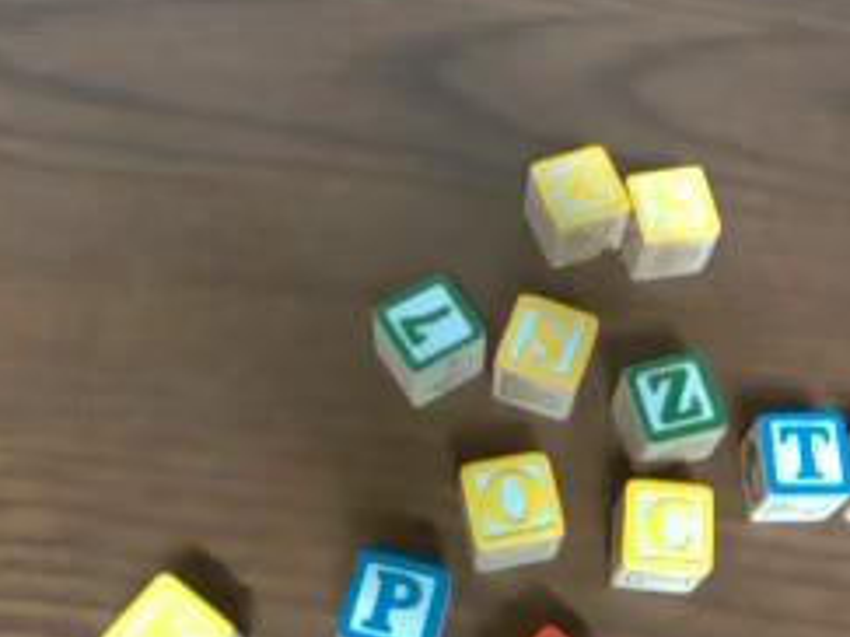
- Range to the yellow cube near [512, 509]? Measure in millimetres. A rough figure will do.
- around 373mm
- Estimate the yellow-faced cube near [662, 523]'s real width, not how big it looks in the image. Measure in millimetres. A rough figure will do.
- around 31mm
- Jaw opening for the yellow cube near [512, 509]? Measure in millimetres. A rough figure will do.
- around 31mm
